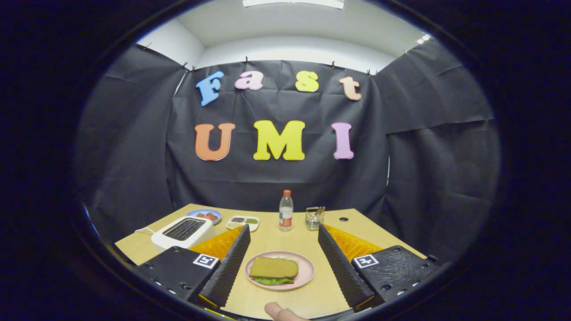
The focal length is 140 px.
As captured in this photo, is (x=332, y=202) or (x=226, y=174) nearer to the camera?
(x=226, y=174)

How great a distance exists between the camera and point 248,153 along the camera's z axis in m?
0.957

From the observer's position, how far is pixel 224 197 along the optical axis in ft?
3.007

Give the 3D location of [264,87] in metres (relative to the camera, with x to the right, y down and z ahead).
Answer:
(-0.194, -0.680, 0.955)

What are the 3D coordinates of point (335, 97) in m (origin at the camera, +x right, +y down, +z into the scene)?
(0.362, -0.596, 0.978)

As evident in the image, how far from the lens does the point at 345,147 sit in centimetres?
99.5

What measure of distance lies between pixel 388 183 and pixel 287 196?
2.860 feet

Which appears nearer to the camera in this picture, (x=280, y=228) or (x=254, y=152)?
(x=280, y=228)

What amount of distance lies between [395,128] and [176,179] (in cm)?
174.9

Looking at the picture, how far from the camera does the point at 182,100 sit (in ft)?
2.754

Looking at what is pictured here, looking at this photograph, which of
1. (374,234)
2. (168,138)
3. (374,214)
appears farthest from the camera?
(374,214)

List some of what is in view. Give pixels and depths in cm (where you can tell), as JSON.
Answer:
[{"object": "small metal holder", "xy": [315, 217], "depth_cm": 62.8}, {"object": "white compartment tray", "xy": [243, 222]}, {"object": "person", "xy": [276, 310]}, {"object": "white toaster", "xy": [182, 231], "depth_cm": 24.7}, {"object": "pink plate", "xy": [304, 274]}, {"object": "brown bread slice", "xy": [273, 267]}]

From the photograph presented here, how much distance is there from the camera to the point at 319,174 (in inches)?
38.96

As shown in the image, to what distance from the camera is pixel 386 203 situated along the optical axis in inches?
36.59

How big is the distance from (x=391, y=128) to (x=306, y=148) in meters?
0.725

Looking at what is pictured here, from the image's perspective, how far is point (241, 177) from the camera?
3.091 ft

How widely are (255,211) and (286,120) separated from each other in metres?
0.732

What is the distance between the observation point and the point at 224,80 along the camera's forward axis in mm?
921
